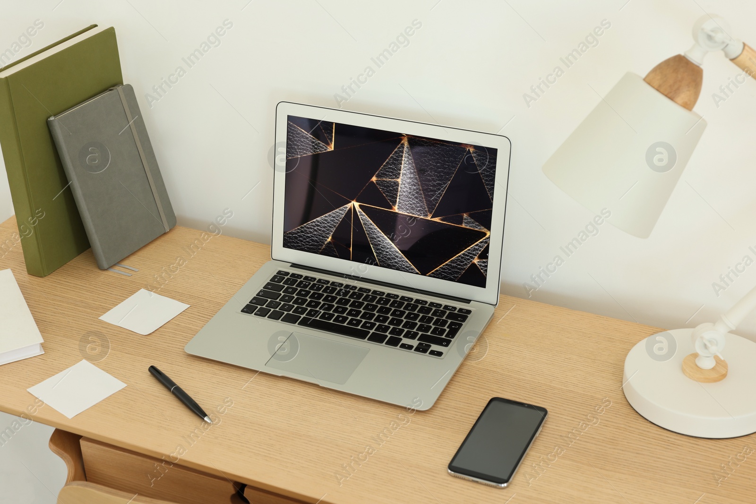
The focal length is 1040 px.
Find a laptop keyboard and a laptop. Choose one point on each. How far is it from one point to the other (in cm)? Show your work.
Laptop keyboard: at (359, 313), depth ≈ 133.1 cm
Laptop: at (371, 256), depth ≈ 138.1 cm
Difference across the image ≈ 7.4 cm
Depth difference = 138.1 - 133.1 = 5.0 cm
Total distance = sqrt(difference across the image^2 + depth difference^2) = sqrt(7.4^2 + 5.0^2) = 8.9 cm
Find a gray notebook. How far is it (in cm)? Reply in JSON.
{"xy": [113, 174], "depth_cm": 143.2}
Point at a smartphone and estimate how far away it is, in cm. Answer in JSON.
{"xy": [497, 442], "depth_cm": 116.1}
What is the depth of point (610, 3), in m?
1.228
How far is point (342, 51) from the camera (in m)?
1.364
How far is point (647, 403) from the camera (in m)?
1.184
